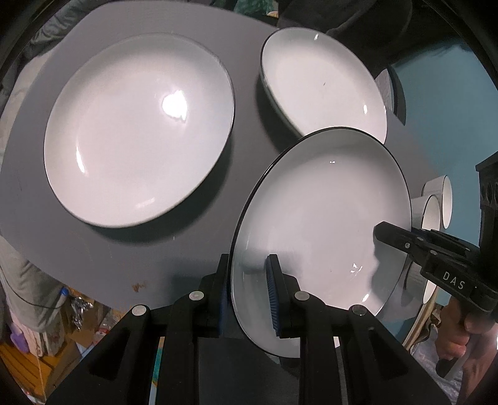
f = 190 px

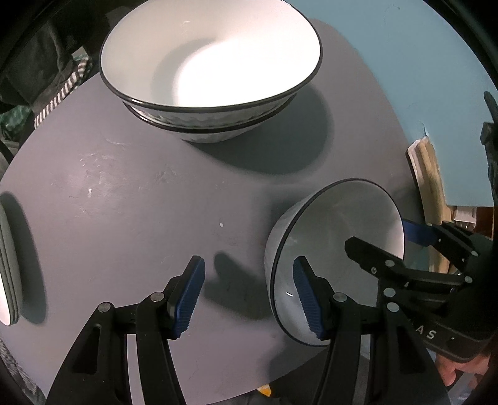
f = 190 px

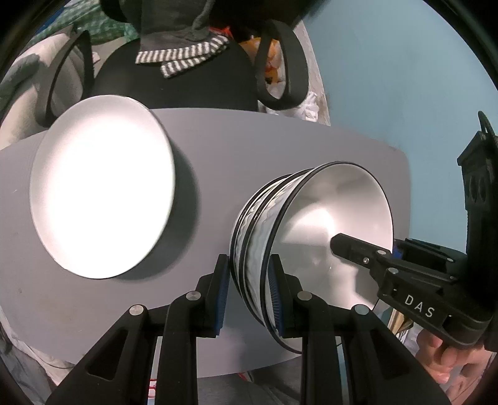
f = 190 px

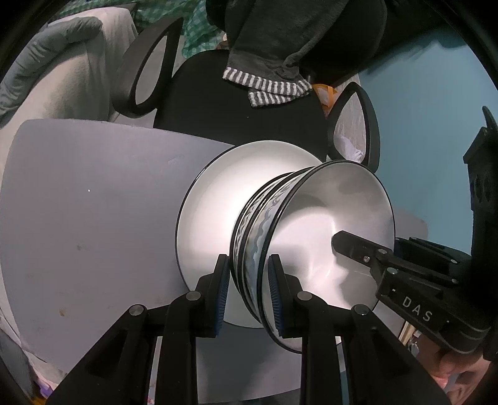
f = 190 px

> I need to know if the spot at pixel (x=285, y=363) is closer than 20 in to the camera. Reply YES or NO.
YES
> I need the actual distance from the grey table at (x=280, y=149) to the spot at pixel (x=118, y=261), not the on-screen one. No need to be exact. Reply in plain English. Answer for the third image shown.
The grey table at (x=280, y=149) and the spot at pixel (x=118, y=261) sit about 9 in from each other.
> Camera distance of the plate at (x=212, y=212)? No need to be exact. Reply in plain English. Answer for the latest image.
Seen from the camera, the plate at (x=212, y=212) lies at a depth of 6 in.
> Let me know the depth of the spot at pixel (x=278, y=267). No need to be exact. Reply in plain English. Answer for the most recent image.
The spot at pixel (x=278, y=267) has a depth from the camera of 4 in.
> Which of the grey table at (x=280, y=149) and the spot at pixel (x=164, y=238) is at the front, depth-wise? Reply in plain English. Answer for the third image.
In the comparison between the grey table at (x=280, y=149) and the spot at pixel (x=164, y=238), the closer to the camera is the spot at pixel (x=164, y=238).
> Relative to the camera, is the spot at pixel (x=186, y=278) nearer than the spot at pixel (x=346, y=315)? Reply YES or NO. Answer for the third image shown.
NO
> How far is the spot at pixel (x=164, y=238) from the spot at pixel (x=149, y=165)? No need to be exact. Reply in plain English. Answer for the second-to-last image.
distance from the spot at pixel (x=164, y=238) to the spot at pixel (x=149, y=165) is roughly 3 in
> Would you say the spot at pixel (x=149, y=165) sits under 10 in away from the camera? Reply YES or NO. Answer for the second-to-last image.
YES
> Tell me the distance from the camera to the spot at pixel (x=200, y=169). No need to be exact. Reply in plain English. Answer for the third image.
The spot at pixel (x=200, y=169) lies at roughly 8 in from the camera.
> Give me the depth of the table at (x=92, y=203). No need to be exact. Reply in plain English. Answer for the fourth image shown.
Along the camera's viewing axis, the table at (x=92, y=203) is 6 in out.
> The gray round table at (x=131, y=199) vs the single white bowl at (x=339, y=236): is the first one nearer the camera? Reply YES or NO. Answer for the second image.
YES
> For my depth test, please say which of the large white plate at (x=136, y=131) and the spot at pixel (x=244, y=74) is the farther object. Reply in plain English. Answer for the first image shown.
Between the large white plate at (x=136, y=131) and the spot at pixel (x=244, y=74), the greater distance from the camera belongs to the spot at pixel (x=244, y=74).
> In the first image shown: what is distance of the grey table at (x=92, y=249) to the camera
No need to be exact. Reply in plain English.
Along the camera's viewing axis, the grey table at (x=92, y=249) is 5 in out.
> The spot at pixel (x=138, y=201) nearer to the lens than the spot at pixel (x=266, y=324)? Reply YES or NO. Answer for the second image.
YES
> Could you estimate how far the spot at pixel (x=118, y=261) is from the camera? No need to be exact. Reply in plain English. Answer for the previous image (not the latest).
In camera coordinates, the spot at pixel (x=118, y=261) has a depth of 6 in.
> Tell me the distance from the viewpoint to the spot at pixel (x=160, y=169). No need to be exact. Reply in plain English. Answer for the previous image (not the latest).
The camera is separated from the spot at pixel (x=160, y=169) by 6 in.
